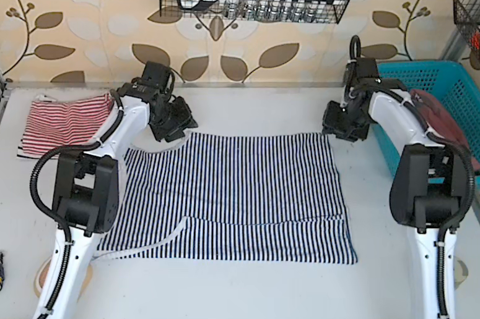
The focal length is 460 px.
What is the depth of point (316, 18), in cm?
90.3
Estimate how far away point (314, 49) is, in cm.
117.5
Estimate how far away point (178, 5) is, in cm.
89.2
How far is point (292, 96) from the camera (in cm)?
119.0
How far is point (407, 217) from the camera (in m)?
0.688
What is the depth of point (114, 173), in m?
0.708
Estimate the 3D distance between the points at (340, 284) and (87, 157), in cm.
55.1
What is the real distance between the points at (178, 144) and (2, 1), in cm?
53.3
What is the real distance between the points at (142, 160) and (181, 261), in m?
0.261
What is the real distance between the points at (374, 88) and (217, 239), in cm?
43.0
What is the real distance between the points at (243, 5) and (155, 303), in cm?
61.2
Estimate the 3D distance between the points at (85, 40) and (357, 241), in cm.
78.9
